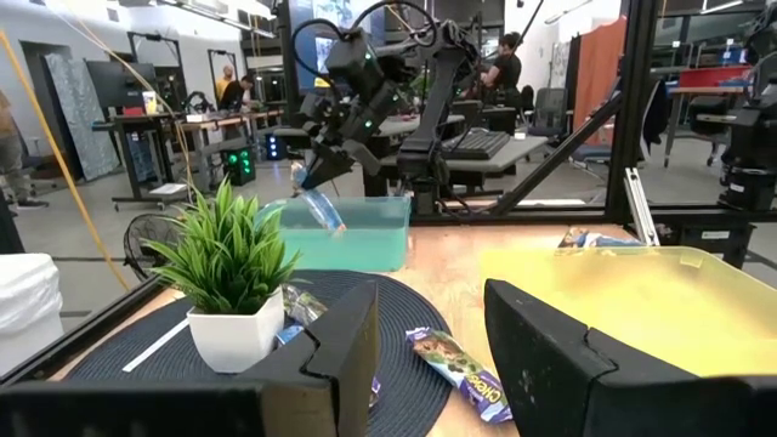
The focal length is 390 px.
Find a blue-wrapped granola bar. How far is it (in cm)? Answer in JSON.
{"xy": [435, 345], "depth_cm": 37.7}
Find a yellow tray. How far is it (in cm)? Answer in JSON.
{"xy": [664, 298], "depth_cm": 46.2}
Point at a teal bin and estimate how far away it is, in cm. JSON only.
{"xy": [368, 249], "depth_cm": 58.3}
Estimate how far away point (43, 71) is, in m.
4.10
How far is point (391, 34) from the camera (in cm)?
170.9
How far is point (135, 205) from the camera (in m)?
3.87
